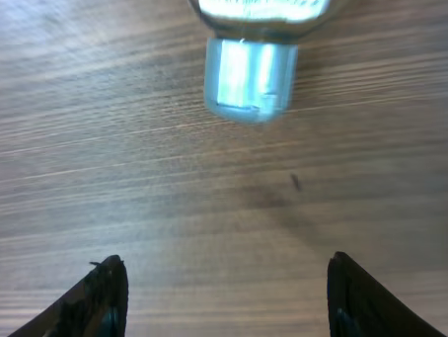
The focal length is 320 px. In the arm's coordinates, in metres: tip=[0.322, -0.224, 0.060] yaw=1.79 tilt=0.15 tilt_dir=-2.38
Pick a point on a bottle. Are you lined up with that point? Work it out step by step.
Bottle: pixel (261, 14)
Going straight down, the gripper lands at: (244, 185)
Gap right in the picture ≈ 0.006 m
Gap up in the picture ≈ 0.072 m
Picture right, in the arm's axes = (cos(yaw), sin(yaw)) = (cos(1.79), sin(1.79)) = (-0.217, 0.976)
Picture up, in the arm's axes = (-sin(yaw), cos(yaw)) = (-0.976, -0.217)
Move = gap right × picture right + gap up × picture up = 0.006 × (-0.217, 0.976) + 0.072 × (-0.976, -0.217) = (-0.072, -0.010) m
Target = tip + move = (0.322, -0.224) + (-0.072, -0.010) = (0.250, -0.234) m
Length of the move = √((-0.072)² + (-0.010)²) = 0.073 m
Lined up (within 0.02 m)? 0.073 ≥ 0.02, so no
